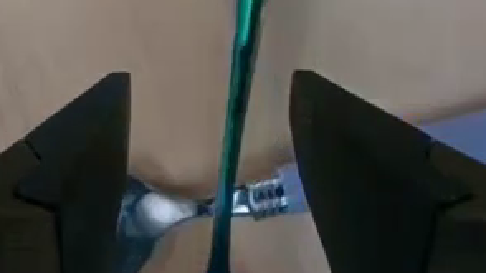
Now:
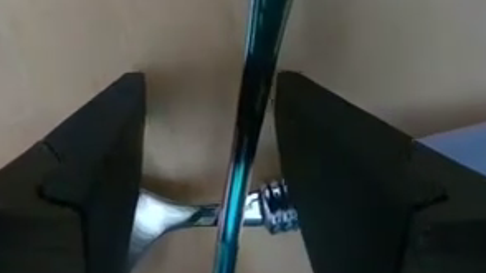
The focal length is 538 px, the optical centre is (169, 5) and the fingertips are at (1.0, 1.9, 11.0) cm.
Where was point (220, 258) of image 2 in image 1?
[215, 244]
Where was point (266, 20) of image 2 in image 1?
[245, 39]
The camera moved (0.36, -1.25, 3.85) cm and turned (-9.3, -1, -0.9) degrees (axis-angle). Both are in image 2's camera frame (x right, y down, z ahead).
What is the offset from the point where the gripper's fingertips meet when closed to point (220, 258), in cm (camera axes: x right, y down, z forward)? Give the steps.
In image 1: (215, 244)
Lens distortion: small
With the camera's turn undone = (215, 244) rotated by (9.3, 1, 0.9) degrees = (219, 147)
Shift in y = 147 - 258 = -111 px
Pixels from centre = 147 - 5 = 142 px
Depth = (focal length · move down - pixels from centre · move ahead) / shift = (538 · (-1.25) - 142 · 3.85) / (-111) = (-672.5 - 546.7) / (-111) = -1219.2 / (-111) = 11.0 cm
Right of the camera = (x - centre x) · depth / focal length = (220 - 169) · 11.0 / 538 = 1.0 cm
Down from the camera = (y - centre y) · depth / focal length = (258 - 5) · 11.0 / 538 = 5.2 cm
From the fingertips = (right, down, depth) - fingertips = (1.0, 5.2, 11.0) - (1.0, 1.9, 11.0) = (0.0, 3.3, 0.0) cm
Between the fingers? no
